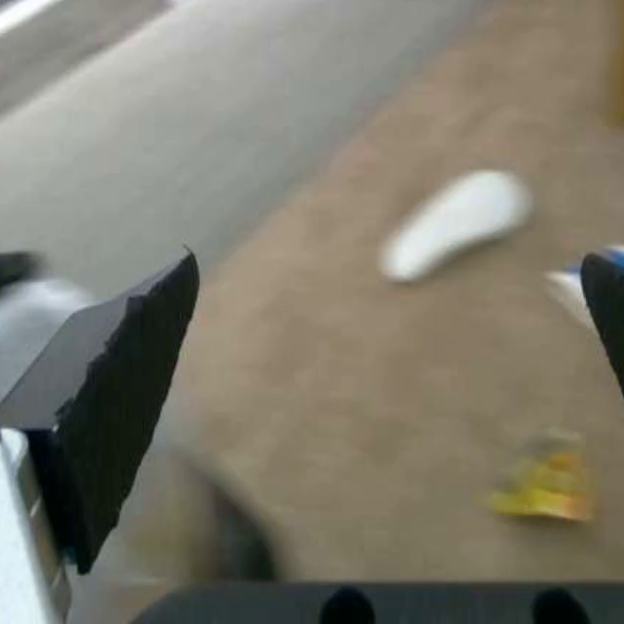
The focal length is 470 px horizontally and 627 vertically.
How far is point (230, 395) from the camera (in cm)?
76.7
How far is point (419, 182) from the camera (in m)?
0.969
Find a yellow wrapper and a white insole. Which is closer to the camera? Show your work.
Yellow wrapper: at (542, 488), depth ~ 50.0 cm
White insole: at (460, 220), depth ~ 79.2 cm
Depths: 50.0 < 79.2
Answer: yellow wrapper
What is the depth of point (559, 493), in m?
0.493
